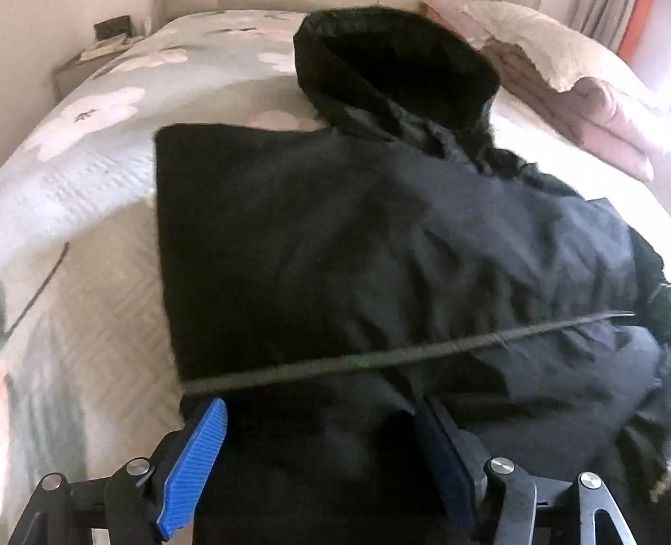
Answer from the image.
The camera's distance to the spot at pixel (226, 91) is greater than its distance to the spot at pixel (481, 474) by 11.5 inches.
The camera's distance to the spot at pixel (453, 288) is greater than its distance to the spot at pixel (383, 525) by 2.1 inches.
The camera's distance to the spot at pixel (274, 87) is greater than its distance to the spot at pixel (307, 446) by 11.0 inches.
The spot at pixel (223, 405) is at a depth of 4.1 inches.
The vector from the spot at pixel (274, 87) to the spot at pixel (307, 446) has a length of 16.7 inches.
